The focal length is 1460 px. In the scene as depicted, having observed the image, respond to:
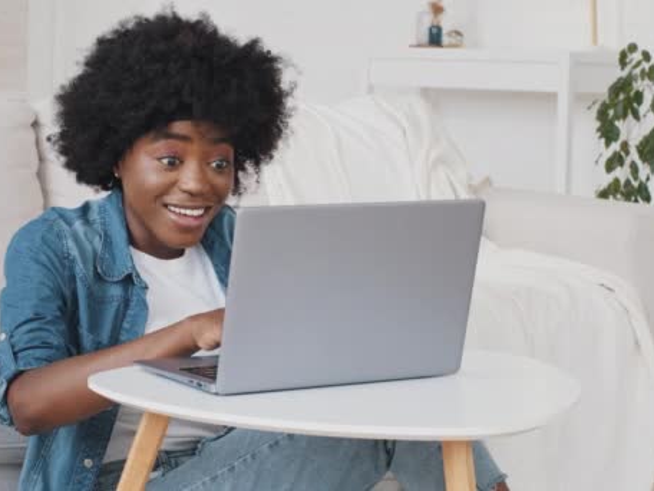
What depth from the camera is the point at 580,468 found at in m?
2.69

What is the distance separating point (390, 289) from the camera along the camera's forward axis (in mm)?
1454

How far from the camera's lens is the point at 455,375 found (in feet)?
5.16

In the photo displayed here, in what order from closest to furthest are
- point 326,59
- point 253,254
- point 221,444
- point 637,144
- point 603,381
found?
point 253,254, point 221,444, point 603,381, point 637,144, point 326,59

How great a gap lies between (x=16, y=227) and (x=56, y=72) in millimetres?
3646

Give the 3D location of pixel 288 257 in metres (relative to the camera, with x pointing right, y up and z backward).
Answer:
(-0.04, -0.01, -1.38)

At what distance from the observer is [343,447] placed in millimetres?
1628

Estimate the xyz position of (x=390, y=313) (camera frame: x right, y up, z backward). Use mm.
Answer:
(64, -68, -1463)

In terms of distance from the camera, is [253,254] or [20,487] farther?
[20,487]

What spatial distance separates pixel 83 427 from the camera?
1669 millimetres

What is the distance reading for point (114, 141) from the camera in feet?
5.81

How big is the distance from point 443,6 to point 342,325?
4.43 m

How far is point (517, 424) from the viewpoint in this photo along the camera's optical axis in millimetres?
1358

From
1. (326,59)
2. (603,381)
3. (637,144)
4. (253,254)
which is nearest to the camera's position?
(253,254)

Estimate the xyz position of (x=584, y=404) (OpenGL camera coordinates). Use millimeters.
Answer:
(484, -298, -2748)

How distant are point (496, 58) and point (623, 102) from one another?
553mm

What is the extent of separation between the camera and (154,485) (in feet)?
5.42

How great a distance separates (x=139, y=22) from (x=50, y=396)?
50 cm

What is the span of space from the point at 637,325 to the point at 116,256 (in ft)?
4.60

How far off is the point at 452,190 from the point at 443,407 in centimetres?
181

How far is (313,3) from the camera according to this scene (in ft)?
19.7

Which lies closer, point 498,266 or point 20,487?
point 20,487

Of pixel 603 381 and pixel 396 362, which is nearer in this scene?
pixel 396 362
